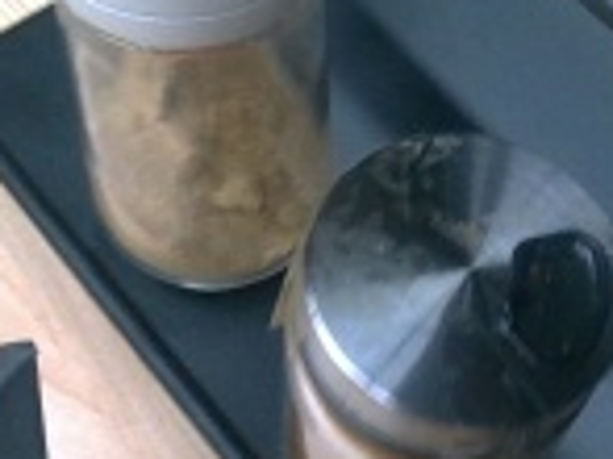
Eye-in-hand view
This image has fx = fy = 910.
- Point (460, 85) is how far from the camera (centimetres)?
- about 32.3 cm
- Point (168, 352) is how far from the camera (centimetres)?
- about 27.3 cm
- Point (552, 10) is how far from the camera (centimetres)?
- about 34.2 cm
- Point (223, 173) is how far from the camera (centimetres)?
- about 23.7 cm
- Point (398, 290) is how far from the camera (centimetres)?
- about 15.2 cm
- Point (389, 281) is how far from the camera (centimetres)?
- about 15.3 cm
